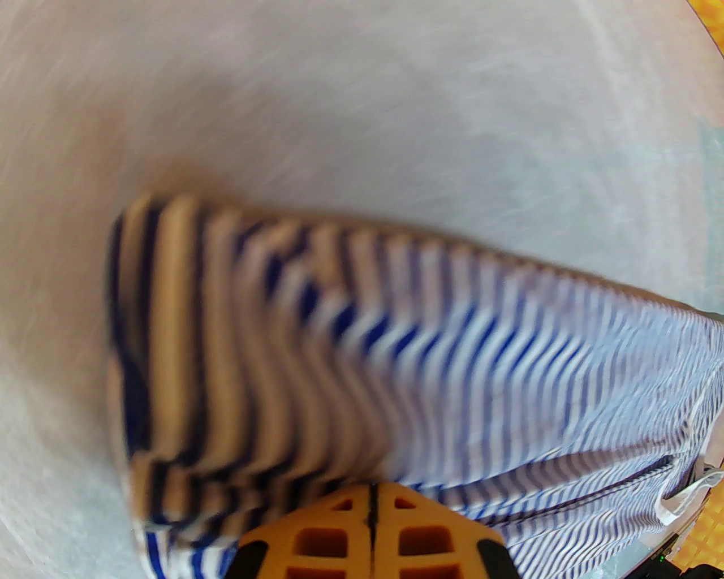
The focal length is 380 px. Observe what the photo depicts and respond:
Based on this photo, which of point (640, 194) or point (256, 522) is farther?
point (640, 194)

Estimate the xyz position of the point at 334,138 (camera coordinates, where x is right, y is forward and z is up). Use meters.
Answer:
(-0.008, 0.094, 0.043)

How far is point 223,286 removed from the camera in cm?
8.5

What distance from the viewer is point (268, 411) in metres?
0.091

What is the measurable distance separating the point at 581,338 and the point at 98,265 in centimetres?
16.5

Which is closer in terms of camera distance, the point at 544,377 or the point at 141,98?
the point at 141,98

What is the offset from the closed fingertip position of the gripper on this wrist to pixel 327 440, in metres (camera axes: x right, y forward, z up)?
(-0.004, 0.006, 0.008)

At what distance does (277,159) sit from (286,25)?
0.043 metres

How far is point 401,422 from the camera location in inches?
4.26

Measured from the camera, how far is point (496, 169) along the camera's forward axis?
111 mm

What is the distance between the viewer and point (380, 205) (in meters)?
0.102

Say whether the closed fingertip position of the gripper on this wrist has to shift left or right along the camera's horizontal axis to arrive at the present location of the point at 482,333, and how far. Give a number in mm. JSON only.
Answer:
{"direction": "right", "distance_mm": 42}

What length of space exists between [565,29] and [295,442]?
191mm

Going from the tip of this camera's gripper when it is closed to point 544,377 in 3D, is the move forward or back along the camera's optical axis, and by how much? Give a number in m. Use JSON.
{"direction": "forward", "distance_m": 0.034}

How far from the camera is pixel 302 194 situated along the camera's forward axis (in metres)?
0.095

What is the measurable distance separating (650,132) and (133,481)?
0.269 m

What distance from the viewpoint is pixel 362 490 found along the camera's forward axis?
3.18 inches

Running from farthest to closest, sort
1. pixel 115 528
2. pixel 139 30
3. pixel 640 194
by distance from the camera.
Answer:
pixel 640 194 → pixel 115 528 → pixel 139 30

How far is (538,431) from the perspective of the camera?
5.17 inches

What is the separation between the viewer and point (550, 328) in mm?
122

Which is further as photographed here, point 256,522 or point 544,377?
point 544,377

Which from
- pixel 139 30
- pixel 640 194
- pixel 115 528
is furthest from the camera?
pixel 640 194

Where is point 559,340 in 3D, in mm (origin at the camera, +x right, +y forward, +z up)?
(72, 125, -15)

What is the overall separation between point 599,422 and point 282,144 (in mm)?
176

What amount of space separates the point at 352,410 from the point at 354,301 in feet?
0.099

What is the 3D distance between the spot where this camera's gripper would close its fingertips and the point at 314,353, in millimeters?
33

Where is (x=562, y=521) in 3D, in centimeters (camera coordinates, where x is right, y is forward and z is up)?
(11.0, 15.7, -12.1)
